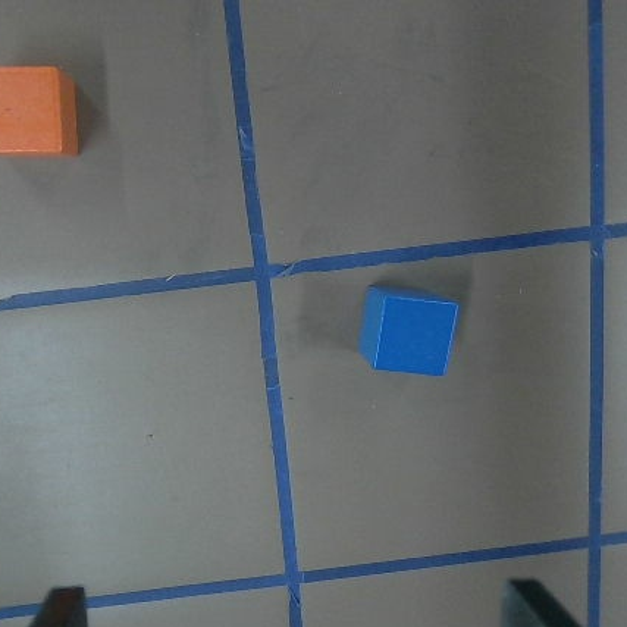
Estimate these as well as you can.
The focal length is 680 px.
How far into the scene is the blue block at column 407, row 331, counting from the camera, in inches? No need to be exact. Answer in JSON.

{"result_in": 17}

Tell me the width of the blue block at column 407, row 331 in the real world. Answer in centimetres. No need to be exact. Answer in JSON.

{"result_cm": 6}

